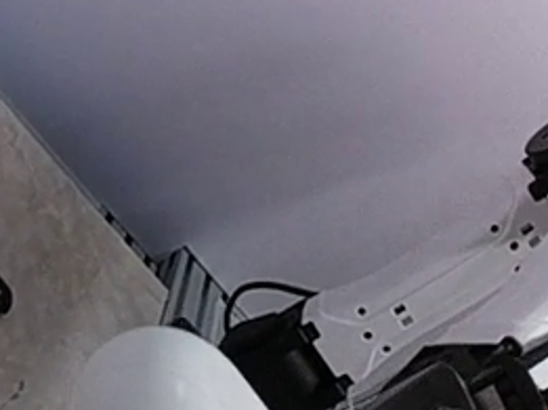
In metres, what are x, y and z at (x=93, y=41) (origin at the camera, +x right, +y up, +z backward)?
(-0.170, 0.156, -0.680)

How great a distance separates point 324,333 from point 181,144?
28.8 cm

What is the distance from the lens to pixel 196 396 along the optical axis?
99mm

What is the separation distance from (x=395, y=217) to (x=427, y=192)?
4.2cm

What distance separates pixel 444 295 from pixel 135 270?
30.3 cm

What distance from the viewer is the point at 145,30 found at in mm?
676

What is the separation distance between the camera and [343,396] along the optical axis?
510mm

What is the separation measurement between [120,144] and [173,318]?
0.182 meters

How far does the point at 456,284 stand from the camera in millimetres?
492

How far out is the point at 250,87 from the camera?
2.301 ft

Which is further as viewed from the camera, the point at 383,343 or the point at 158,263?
the point at 158,263

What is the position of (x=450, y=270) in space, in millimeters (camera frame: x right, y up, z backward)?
(121, -44, -499)

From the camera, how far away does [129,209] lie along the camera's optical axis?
76.2cm

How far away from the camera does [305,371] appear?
0.518m

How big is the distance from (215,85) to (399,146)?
0.625ft

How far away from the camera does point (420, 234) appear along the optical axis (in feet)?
2.531

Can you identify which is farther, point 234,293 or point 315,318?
point 234,293

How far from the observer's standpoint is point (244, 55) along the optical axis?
0.688 metres

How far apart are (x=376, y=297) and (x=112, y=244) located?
10.44 inches

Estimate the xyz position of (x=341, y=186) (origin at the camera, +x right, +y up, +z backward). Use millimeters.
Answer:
(68, 19, -748)
